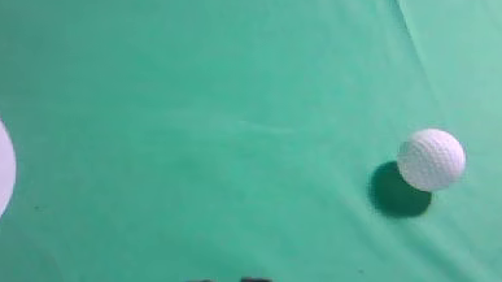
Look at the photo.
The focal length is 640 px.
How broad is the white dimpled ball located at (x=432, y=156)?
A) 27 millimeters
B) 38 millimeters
B) 38 millimeters
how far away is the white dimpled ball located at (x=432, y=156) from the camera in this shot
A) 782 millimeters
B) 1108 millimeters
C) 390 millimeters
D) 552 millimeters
C) 390 millimeters
